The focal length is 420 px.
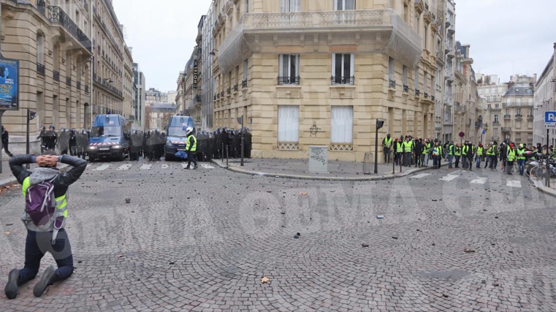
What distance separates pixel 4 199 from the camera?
1013 cm

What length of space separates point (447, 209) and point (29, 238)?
848cm

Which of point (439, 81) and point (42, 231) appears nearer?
point (42, 231)

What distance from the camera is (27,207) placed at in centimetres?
452

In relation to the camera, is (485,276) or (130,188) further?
(130,188)

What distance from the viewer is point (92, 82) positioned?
131 feet

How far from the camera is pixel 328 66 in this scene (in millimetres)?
22672

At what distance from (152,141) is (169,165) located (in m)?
3.53

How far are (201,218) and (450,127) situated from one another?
43.6 m

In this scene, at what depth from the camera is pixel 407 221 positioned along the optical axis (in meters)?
8.40

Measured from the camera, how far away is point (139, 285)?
4.83m

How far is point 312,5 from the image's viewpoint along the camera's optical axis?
2236 cm

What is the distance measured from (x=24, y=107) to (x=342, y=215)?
1980 cm

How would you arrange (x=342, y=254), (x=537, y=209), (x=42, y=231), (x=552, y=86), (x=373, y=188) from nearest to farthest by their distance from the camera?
1. (x=42, y=231)
2. (x=342, y=254)
3. (x=537, y=209)
4. (x=373, y=188)
5. (x=552, y=86)

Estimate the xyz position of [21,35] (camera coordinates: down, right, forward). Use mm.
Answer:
(-6183, -13186, 21359)

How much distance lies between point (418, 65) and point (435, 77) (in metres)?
8.12

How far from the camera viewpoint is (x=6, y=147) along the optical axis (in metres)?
18.6

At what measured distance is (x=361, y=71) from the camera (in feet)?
73.6

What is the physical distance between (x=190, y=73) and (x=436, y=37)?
48.0m

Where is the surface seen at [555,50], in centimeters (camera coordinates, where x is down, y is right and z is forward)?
(-1174, 3074, 4603)

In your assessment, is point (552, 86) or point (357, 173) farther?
point (552, 86)

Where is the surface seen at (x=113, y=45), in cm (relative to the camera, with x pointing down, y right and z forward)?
(-1422, -2128, 5356)

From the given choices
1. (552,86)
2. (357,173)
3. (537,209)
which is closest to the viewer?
(537,209)
